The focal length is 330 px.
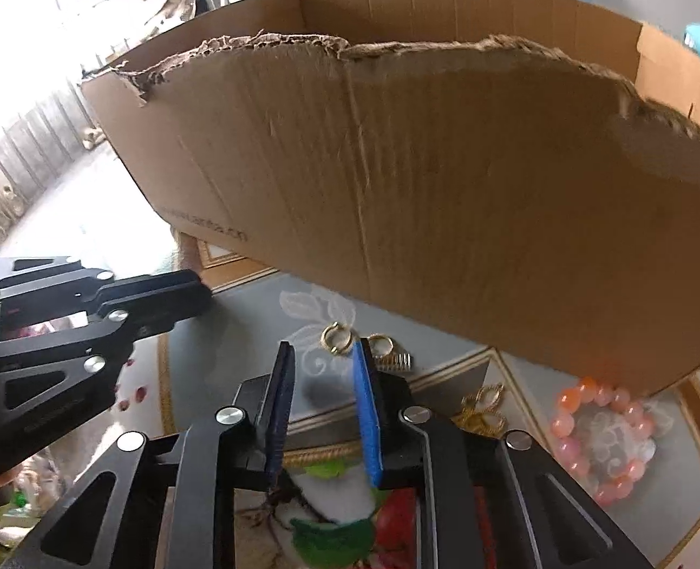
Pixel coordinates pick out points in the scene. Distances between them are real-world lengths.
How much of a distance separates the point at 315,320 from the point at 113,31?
9.336 feet

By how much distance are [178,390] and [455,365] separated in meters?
0.120

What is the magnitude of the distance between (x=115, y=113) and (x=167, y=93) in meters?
0.054

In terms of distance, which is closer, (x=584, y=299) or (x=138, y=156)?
(x=584, y=299)

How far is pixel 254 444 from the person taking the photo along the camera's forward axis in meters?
0.073

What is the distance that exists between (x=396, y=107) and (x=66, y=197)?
6.667 ft

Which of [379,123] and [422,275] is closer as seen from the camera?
[379,123]

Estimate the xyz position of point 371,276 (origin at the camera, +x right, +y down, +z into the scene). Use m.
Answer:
(0.008, -0.003, 0.123)

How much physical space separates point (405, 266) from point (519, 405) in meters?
0.070

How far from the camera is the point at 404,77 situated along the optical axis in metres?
0.054

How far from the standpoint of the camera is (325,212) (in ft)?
0.342

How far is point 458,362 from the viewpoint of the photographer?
12.4cm

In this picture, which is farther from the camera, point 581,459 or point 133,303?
point 133,303

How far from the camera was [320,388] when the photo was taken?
12.7 cm

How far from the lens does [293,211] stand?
112mm

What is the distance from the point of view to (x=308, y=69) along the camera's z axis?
0.060 meters

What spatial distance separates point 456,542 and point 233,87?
115mm

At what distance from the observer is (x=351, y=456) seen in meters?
0.109

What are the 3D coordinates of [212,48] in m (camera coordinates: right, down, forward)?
(-0.034, -0.060, 0.064)

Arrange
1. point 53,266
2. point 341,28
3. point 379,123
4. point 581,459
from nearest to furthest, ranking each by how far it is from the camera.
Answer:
point 379,123 → point 581,459 → point 53,266 → point 341,28

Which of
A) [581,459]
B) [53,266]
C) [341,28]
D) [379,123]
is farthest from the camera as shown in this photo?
[341,28]

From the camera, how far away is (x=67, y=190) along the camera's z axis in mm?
1345

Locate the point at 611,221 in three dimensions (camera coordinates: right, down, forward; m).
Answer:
(0.057, -0.013, 0.055)
